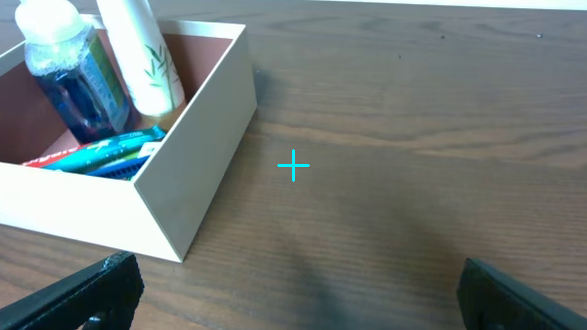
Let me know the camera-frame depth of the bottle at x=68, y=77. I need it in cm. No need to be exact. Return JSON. {"value_cm": 26}
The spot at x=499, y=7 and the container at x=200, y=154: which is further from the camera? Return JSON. {"value": "spot at x=499, y=7"}
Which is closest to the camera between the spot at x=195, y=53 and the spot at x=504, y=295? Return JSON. {"value": "spot at x=504, y=295"}
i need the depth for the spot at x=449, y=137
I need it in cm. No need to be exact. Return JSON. {"value_cm": 32}
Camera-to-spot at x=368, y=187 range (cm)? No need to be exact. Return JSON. {"value_cm": 28}
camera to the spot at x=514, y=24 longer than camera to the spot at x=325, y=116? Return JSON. {"value": true}
